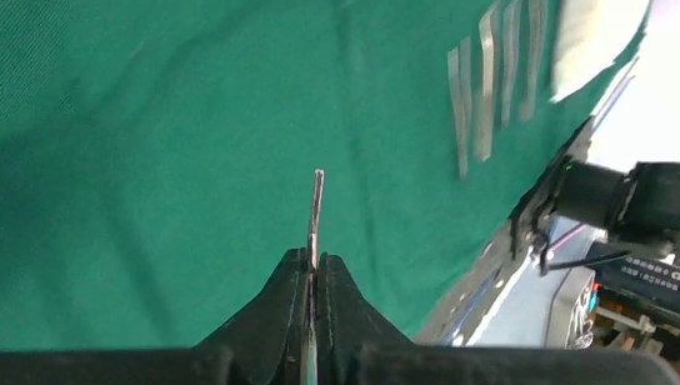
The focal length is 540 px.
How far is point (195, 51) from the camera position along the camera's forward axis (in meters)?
0.178

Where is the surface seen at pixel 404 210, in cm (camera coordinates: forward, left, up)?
(33.4, -3.9, -1.1)

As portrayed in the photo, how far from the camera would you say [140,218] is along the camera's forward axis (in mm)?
181

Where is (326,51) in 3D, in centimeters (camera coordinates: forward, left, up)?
(23.1, 0.6, 6.0)

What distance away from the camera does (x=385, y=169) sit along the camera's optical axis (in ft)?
0.991

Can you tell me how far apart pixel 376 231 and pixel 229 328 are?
0.230 m

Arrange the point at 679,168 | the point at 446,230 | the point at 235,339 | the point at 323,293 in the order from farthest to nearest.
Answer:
the point at 679,168
the point at 446,230
the point at 323,293
the point at 235,339

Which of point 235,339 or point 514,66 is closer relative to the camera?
point 235,339

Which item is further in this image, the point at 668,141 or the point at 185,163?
the point at 668,141

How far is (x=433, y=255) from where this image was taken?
395 mm

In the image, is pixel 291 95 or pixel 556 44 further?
pixel 556 44

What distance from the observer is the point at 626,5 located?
0.446 m

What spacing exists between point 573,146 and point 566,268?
0.815ft

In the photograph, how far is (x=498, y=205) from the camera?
1.555 ft

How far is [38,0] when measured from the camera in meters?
0.135

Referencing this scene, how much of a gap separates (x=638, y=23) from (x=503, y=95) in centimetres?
16.9

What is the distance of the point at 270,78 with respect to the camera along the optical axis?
0.210m

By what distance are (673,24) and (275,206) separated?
2.324ft

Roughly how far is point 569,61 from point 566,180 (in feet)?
0.477

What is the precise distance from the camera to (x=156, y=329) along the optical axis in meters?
0.202

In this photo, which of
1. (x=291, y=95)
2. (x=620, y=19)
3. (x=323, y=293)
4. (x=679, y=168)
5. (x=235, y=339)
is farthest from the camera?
(x=679, y=168)

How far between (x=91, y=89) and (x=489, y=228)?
15.00 inches

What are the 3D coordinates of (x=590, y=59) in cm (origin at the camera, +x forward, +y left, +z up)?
(46.2, -21.1, 11.2)
